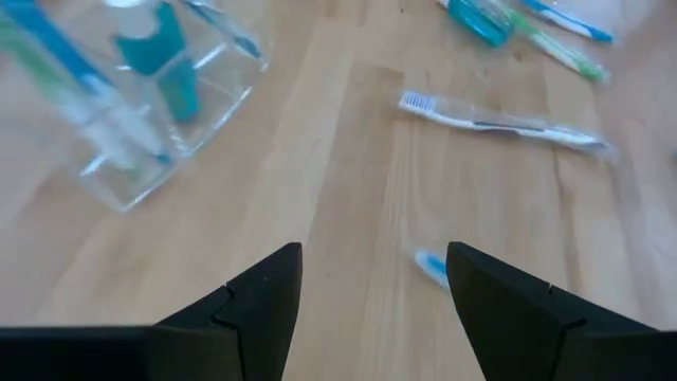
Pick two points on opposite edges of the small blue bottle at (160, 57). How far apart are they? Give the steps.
Physical size ≈ 3.7 cm
Endpoints: (131, 67), (184, 49)
Apparent size = sqrt((184 - 131)^2 + (67 - 49)^2) = 56 px
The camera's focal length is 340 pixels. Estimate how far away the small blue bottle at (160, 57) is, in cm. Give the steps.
Depth = focal length * physical size / apparent size = 340 * 3.7 / 56 = 22.5 cm
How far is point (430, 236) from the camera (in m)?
0.245
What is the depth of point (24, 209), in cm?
22.4
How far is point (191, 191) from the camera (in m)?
0.243
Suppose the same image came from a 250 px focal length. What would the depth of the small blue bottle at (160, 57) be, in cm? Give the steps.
Depth = focal length * physical size / apparent size = 250 * 3.7 / 56 = 16.5 cm
